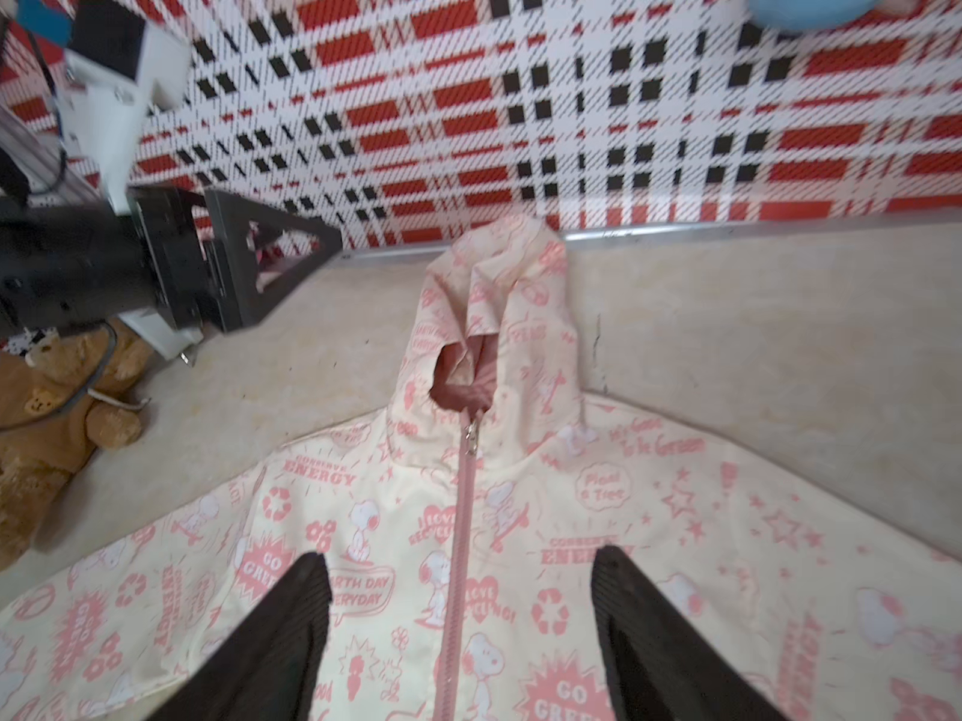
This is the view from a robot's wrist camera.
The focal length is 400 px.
> How far are the tips of the gripper jaws from the zipper near (464, 530)? Round it. Reply in plain English.
27 centimetres away.
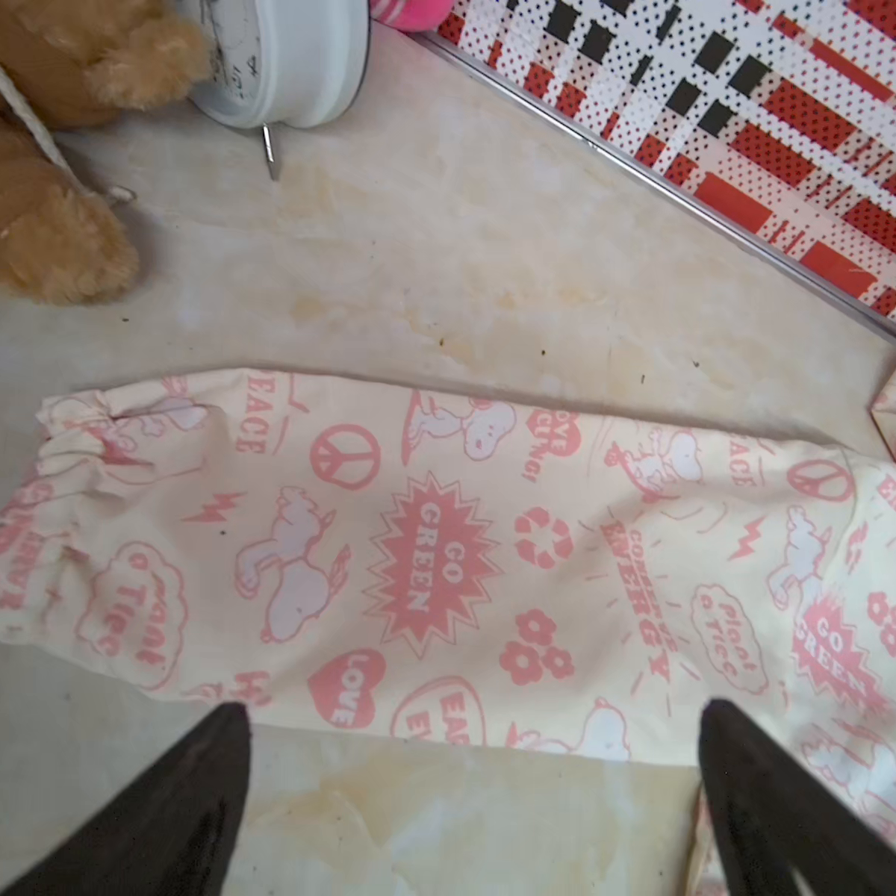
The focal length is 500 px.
> How far are the tips of the gripper jaws from the outstretched sleeve near (368, 560)? Round it. Reply in plain English.
13 centimetres away.
